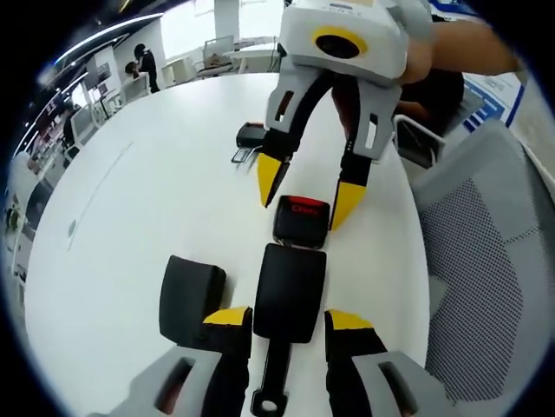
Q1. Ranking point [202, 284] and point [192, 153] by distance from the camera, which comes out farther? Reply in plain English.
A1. Point [192, 153] is the farther one.

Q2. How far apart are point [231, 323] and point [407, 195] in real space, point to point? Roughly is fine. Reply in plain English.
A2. Approximately 10 in.

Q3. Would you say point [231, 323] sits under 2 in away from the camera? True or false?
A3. false

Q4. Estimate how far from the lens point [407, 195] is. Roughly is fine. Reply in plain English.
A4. Close to 9 in.

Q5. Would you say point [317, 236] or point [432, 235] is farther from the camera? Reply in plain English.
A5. Point [432, 235] sits farther back.

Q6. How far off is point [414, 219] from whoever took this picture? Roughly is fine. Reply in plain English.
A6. About 8 in from the camera.

